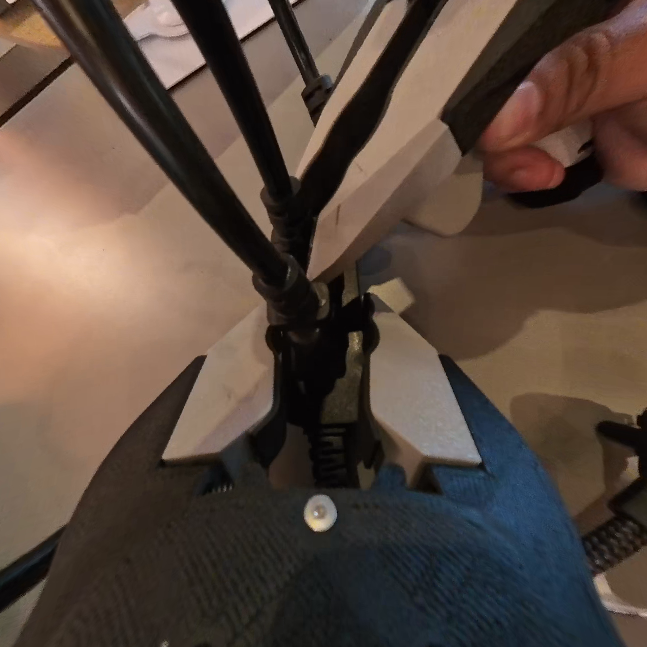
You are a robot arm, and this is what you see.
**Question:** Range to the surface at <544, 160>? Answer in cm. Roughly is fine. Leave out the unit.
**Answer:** 11

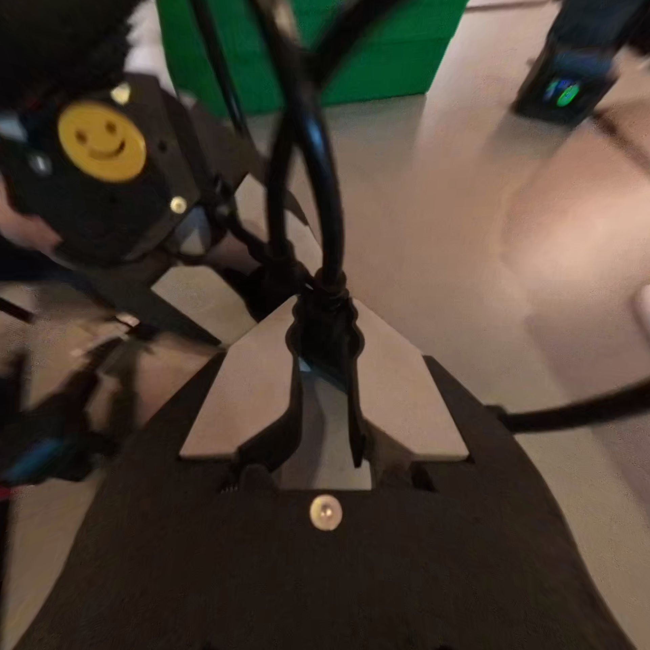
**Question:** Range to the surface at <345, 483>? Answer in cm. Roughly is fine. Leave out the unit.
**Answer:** 16

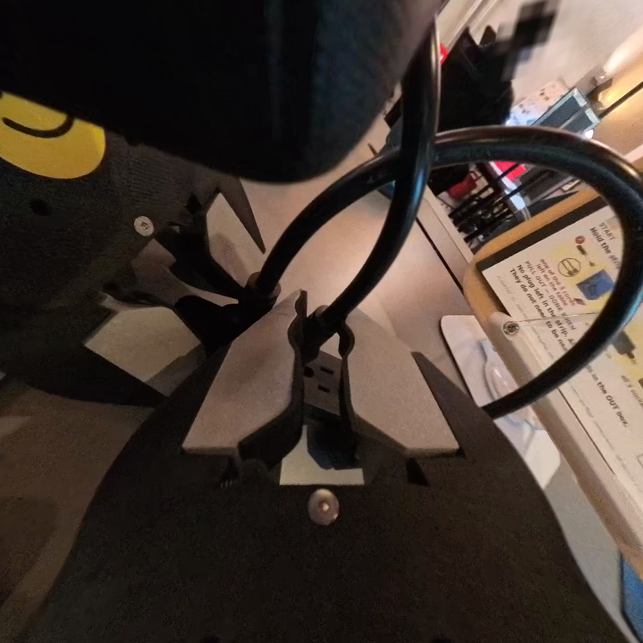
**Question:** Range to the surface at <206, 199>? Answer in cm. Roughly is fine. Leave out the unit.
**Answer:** 11

